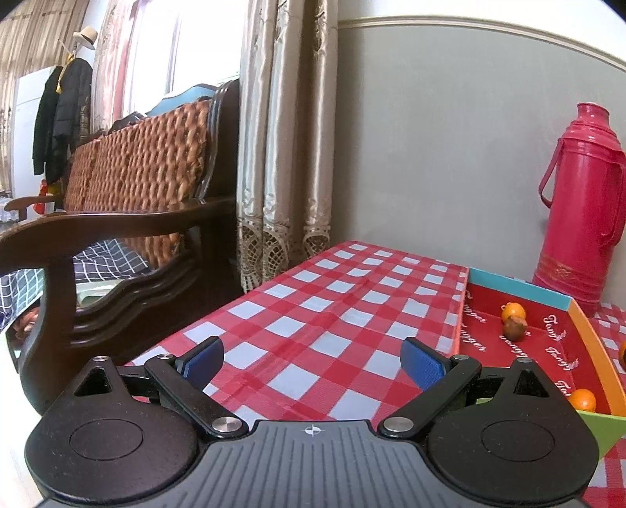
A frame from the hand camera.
Is the spot at x=312, y=185 farther from the camera than the spot at x=355, y=408, or is it the other way around?
Answer:
The spot at x=312, y=185 is further away.
Okay, how far behind the spot at x=184, y=290 does the spot at x=105, y=74 sit in cm?
Answer:
The spot at x=105, y=74 is farther by 46.0 cm.
What depth does the camera see the spot at x=345, y=281 at in cm?
Answer:
I'd estimate 42.3 cm.
does the spot at x=140, y=235 sit closer to the lens than the spot at x=451, y=377 does
Answer:
No
